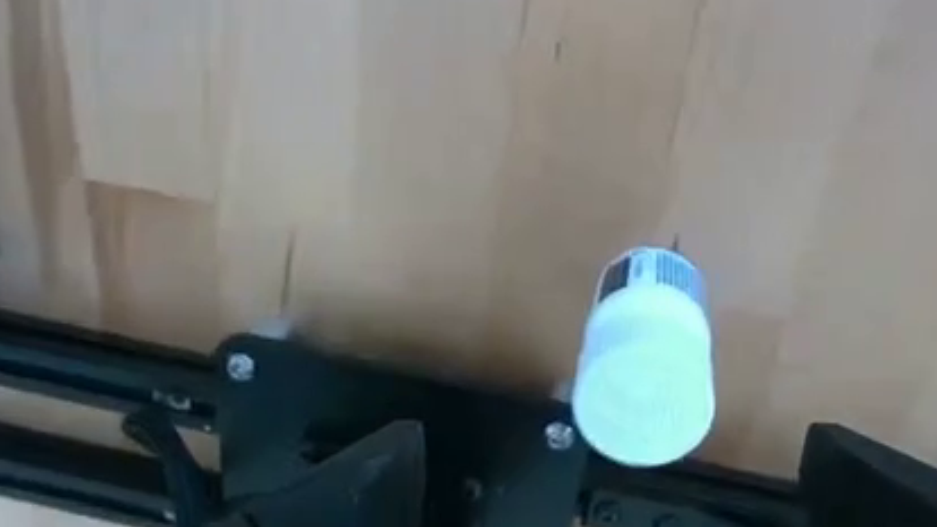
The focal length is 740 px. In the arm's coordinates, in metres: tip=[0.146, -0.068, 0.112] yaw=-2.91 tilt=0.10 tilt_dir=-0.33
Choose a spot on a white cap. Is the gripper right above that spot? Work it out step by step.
White cap: at (646, 374)
Where the gripper would land: (613, 331)
Error right in the picture ≈ 0.007 m
Error up in the picture ≈ -0.009 m
Picture right, in the arm's axes = (cos(yaw), sin(yaw)) = (cos(-2.91), sin(-2.91)) = (-0.973, -0.230)
Picture up, in the arm's axes = (-sin(yaw), cos(yaw)) = (0.230, -0.973)
Move = error right · picture right + error up · picture up = 0.007 · (-0.973, -0.230) + (-0.009) · (0.230, -0.973) = (-0.009, 0.007) m
Goal = tip + move = (0.146, -0.068) + (-0.009, 0.007) = (0.137, -0.061) m
Length of the move = √((-0.009)² + 0.007²) = 0.011 m
Lined up (within 0.02 m)? 0.011 < 0.02, so yes
